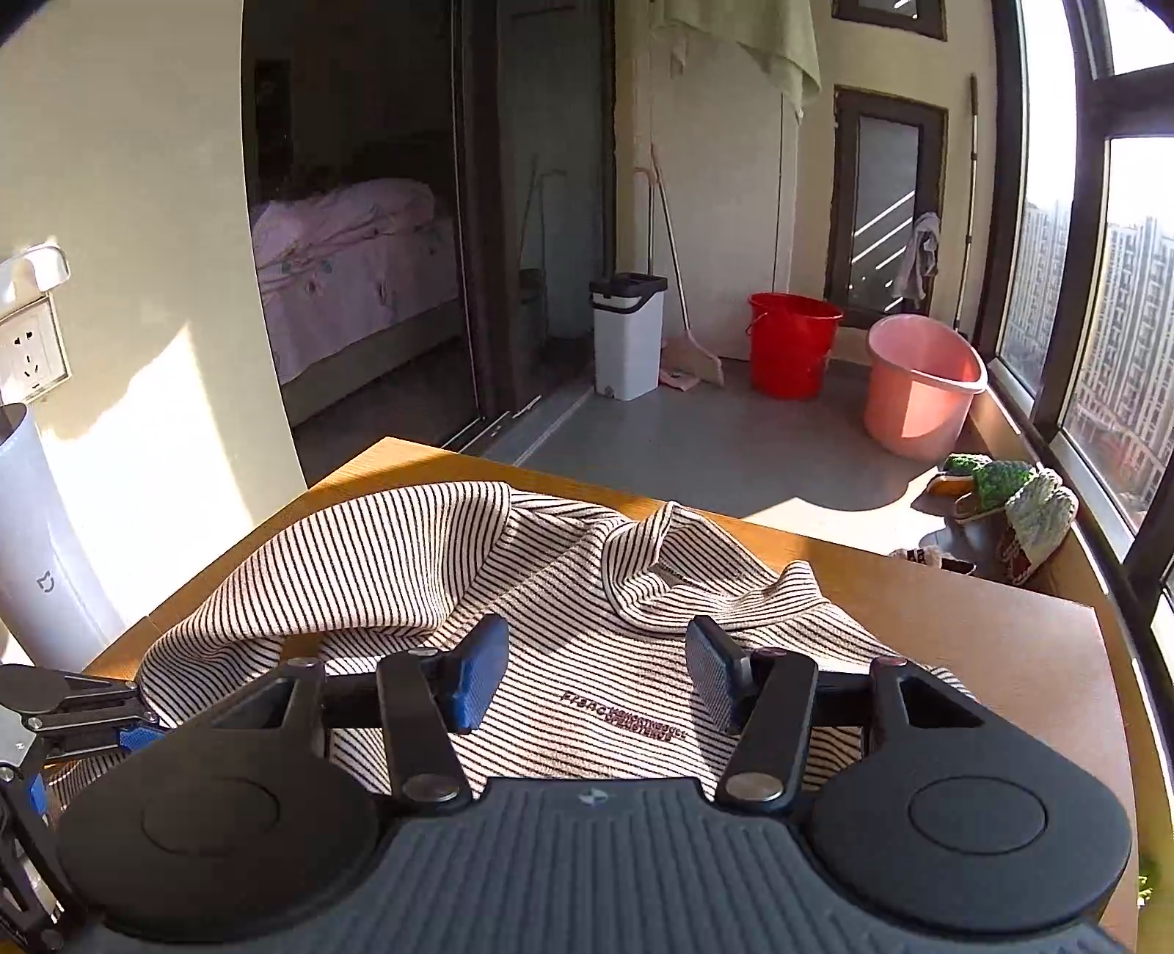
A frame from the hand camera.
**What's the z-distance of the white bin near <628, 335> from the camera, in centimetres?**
169 centimetres

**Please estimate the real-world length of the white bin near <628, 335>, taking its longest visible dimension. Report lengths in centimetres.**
44 centimetres

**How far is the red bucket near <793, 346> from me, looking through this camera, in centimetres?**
174 centimetres

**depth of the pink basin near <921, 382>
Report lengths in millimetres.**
1362 millimetres

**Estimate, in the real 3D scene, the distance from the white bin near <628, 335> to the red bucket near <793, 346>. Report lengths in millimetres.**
573 millimetres

